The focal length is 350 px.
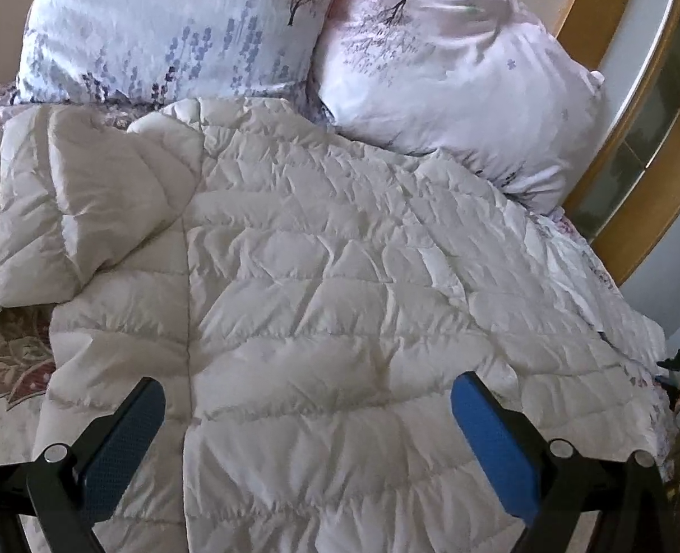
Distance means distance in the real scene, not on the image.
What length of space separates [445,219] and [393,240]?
103 millimetres

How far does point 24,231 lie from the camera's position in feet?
0.425

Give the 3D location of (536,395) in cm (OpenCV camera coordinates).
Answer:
(14.4, 8.4, 21.1)

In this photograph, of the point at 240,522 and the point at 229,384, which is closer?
the point at 240,522

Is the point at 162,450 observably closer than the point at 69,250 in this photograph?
Yes

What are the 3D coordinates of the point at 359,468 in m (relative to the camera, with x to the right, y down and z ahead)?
(0.010, 0.086, 0.138)

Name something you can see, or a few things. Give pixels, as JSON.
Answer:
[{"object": "wooden wardrobe", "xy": [669, 100]}]

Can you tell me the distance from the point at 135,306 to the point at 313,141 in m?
0.257

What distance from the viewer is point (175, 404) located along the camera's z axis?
0.132m

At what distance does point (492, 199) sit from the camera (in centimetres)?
45.2

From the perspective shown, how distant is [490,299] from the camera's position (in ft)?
0.912

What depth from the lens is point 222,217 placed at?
0.741 ft

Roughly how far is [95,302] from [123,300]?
16 mm

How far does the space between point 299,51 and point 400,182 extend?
196mm

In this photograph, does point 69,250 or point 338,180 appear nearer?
point 69,250

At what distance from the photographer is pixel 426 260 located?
0.279 metres

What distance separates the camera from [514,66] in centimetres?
38.8

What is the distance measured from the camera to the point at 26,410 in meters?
0.106
